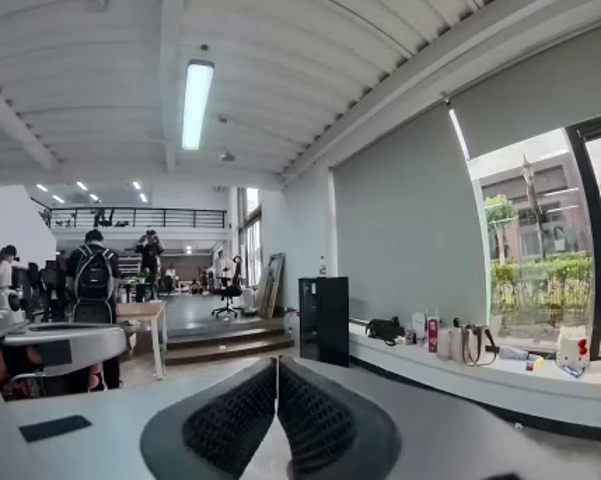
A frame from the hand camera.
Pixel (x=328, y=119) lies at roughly 2.52 metres from the camera.
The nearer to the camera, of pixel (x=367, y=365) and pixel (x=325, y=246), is pixel (x=367, y=365).
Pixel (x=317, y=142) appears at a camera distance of 2.90 metres.
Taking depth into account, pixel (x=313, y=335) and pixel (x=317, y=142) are 2.51 metres apart.
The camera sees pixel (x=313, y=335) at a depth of 2.10 metres.
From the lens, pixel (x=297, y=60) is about 1.64 metres away.
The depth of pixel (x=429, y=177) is 1.85 metres.
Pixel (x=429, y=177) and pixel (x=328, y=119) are 1.42 metres apart.
